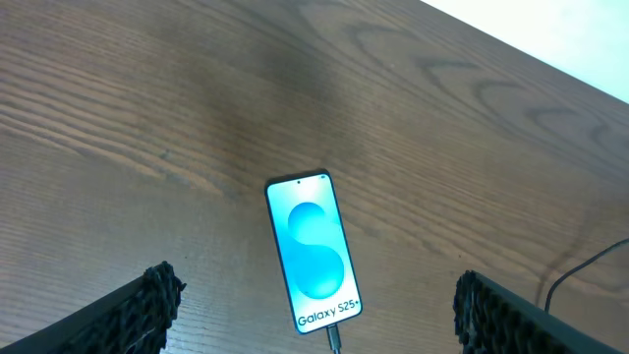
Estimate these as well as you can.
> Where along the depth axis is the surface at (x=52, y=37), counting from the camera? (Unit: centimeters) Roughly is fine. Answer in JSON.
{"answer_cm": 31}
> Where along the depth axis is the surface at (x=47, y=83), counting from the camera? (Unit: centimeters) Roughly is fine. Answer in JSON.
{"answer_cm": 30}
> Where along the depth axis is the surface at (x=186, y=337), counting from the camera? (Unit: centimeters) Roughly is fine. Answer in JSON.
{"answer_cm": 29}
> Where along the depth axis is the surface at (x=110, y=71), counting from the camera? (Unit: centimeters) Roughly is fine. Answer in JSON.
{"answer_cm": 32}
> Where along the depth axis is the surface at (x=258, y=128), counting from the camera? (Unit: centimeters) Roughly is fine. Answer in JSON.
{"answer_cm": 35}
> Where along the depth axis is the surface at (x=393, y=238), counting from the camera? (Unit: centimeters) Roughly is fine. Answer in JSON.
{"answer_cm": 38}
